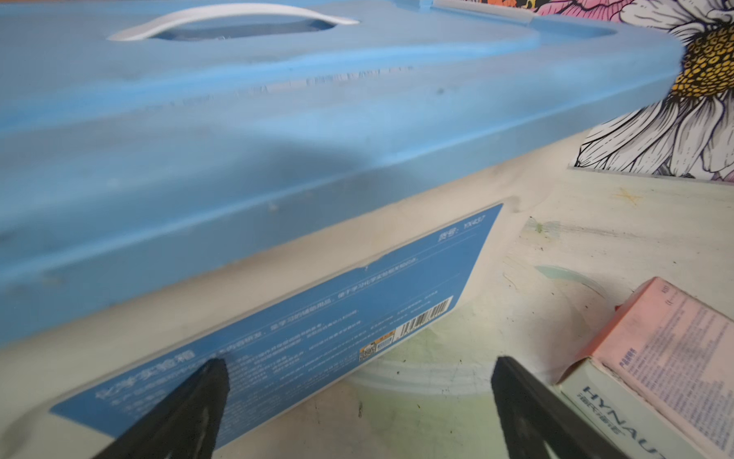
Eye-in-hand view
* **camera-to-surface at (688, 435) distance:** 5.4 in.
* **camera-to-surface at (378, 80) distance:** 2.9 in.
* **camera-to-surface at (534, 371) distance:** 7.7 in.
* **camera-to-surface at (492, 128) distance:** 3.2 in.
* **camera-to-surface at (437, 454) distance:** 6.5 in.
